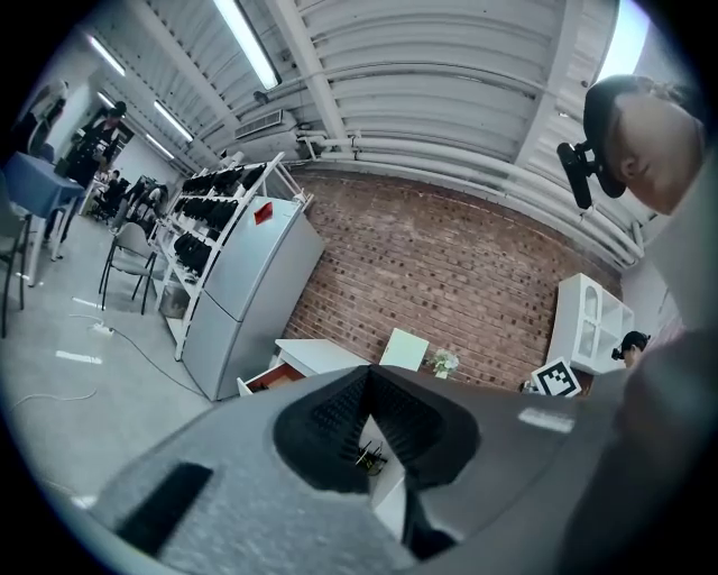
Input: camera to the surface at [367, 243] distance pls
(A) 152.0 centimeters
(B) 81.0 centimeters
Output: A
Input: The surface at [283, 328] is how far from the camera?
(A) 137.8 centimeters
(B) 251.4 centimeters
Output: A
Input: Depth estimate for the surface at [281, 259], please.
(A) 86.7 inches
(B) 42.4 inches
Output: B
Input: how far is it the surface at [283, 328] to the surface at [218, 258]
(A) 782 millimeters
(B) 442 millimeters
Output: A
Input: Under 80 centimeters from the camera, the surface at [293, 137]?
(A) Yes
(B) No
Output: B
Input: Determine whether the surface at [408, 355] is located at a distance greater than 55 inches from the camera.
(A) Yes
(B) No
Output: B
